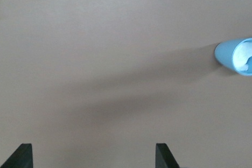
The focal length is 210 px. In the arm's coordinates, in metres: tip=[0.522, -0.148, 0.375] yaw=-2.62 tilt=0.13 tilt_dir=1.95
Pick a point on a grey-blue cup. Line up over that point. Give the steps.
Grey-blue cup: pixel (246, 56)
Spot straight below the gripper: (106, 61)
Offset right in the picture ≈ 0.316 m
Offset up in the picture ≈ 0.016 m
Picture right, in the arm's axes = (cos(yaw), sin(yaw)) = (cos(-2.62), sin(-2.62)) = (-0.867, -0.498)
Picture up, in the arm's axes = (-sin(yaw), cos(yaw)) = (0.498, -0.867)
Move = offset right · picture right + offset up · picture up = 0.316 · (-0.867, -0.498) + 0.016 · (0.498, -0.867) = (-0.266, -0.171) m
Goal = tip + move = (0.522, -0.148) + (-0.266, -0.171) = (0.256, -0.319) m
Distance to move = √((-0.266)² + (-0.171)²) = 0.316 m
Lined up before the move (within 0.02 m)? 0.316 ≥ 0.02, so no
